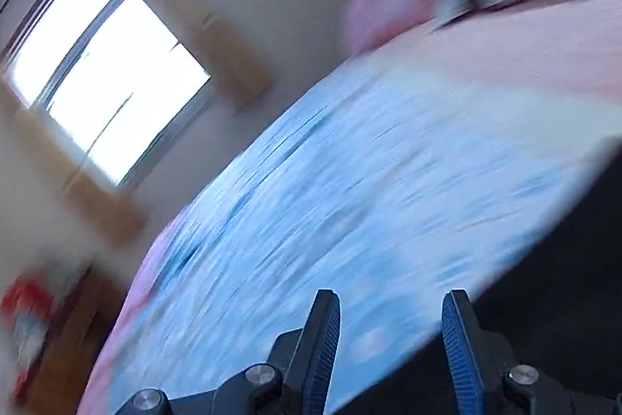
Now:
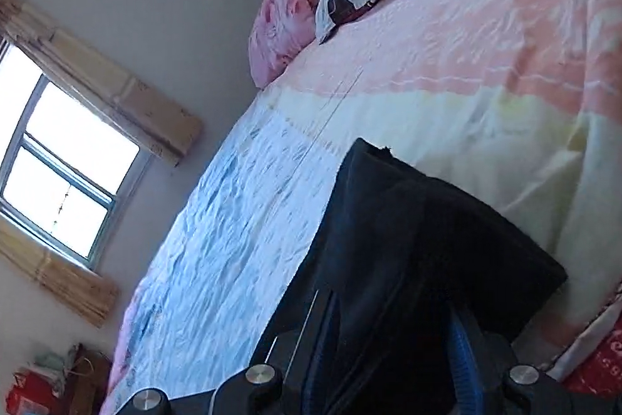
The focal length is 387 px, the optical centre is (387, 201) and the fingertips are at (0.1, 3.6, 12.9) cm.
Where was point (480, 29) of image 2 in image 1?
out of view
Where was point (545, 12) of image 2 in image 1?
out of view
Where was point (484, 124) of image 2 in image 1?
out of view
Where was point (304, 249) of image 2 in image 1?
[492, 221]
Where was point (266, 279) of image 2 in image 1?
[413, 245]
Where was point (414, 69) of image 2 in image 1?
[612, 86]
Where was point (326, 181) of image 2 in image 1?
[513, 161]
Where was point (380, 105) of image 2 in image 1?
[569, 107]
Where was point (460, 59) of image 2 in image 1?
out of view
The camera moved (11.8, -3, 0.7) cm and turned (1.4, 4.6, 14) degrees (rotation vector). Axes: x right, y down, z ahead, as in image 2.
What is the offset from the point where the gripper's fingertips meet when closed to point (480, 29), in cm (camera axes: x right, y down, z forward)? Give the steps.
Same point in image 1: out of view, so can't triangulate
Depth by eye ≈ 21.1 cm
Right of the camera ≈ 5.6 cm
Down from the camera ≈ -10.3 cm
Offset = (right, down, depth) - fingertips = (5.6, -10.3, 21.1) - (0.1, 3.6, 12.9) = (5.5, -13.9, 8.2) cm
Between the fingers? no
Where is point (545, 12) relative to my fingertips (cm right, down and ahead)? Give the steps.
Same point in image 1: out of view, so can't triangulate
Depth by eye ≈ 14.4 cm
Right of the camera ≈ 6.9 cm
Down from the camera ≈ -8.3 cm
Offset = (right, down, depth) - fingertips = (6.9, -8.3, 14.4) - (0.1, 3.6, 12.9) = (6.8, -11.9, 1.5) cm
Between the fingers? no
